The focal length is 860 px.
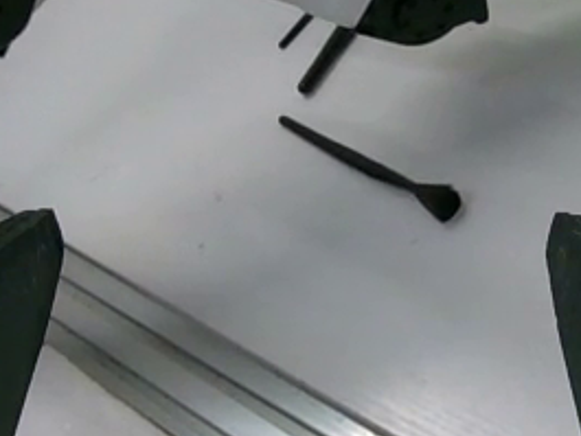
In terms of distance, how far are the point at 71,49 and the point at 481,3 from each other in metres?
0.476

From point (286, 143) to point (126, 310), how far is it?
165mm

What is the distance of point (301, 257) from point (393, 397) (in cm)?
12.2

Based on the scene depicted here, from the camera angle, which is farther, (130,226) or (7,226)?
(130,226)

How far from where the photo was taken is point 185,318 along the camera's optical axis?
0.595 m

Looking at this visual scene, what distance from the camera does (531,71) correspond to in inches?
22.52

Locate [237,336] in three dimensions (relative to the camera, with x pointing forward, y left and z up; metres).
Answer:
(0.569, 0.033, -0.075)

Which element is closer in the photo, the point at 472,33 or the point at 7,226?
the point at 7,226

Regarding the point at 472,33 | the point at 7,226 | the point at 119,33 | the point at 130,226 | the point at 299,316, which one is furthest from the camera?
the point at 119,33

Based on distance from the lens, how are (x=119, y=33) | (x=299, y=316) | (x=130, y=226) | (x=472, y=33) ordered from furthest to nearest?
1. (x=119, y=33)
2. (x=130, y=226)
3. (x=472, y=33)
4. (x=299, y=316)

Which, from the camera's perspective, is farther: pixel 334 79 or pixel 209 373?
pixel 334 79

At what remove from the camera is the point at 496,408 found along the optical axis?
0.467 m

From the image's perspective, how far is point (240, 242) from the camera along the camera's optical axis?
60.9 centimetres

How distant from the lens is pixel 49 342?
64.0cm

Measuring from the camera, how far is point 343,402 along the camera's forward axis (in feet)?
1.674

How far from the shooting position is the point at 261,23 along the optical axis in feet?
2.392

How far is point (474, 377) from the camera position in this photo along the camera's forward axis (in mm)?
481

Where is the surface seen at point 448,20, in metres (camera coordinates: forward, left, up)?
(0.501, -0.094, 0.118)

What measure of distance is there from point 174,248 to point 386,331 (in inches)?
7.34

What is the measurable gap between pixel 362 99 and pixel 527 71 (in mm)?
122

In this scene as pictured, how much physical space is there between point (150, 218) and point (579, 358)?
1.813ft

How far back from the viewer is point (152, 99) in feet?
2.427

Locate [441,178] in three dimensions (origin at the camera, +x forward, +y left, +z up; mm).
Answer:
(559, -99, 26)
